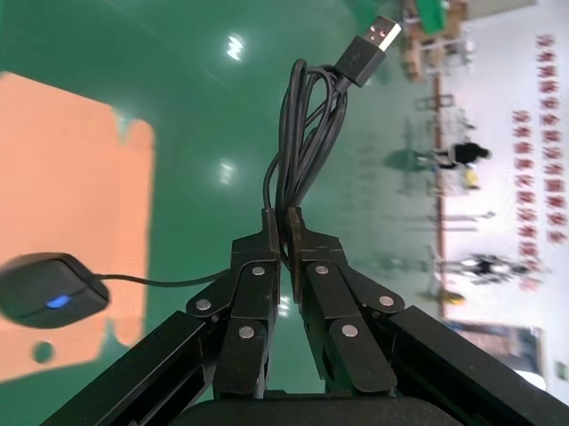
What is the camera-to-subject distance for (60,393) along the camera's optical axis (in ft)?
1.577

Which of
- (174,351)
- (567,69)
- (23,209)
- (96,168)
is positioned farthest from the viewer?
(567,69)

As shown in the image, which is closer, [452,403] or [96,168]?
[452,403]

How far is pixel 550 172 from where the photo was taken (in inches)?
178.50

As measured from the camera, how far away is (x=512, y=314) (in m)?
4.750

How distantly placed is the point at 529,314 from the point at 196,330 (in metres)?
5.510

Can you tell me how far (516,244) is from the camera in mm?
4717

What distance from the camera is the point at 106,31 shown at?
570 millimetres

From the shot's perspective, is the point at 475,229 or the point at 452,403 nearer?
the point at 452,403

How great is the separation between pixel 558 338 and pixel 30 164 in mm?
5493

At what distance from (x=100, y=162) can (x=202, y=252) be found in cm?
27.0

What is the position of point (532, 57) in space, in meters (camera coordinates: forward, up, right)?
(4.570, 1.767, 2.802)

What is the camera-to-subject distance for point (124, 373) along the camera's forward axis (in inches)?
3.04

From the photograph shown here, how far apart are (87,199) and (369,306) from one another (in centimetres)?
42.8

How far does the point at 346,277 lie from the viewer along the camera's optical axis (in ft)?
0.371

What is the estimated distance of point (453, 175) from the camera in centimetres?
502.0

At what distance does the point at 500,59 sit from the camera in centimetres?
473.5

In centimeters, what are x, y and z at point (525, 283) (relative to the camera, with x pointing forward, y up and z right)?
(467.5, -82.5, 280.3)

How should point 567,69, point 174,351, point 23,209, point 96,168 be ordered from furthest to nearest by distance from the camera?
point 567,69
point 96,168
point 23,209
point 174,351

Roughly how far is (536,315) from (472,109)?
2.543 m

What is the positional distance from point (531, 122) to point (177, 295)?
5.157 metres

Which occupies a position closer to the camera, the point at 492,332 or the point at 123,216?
the point at 123,216

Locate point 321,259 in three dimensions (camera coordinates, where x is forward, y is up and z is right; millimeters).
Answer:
(122, -15, 11)
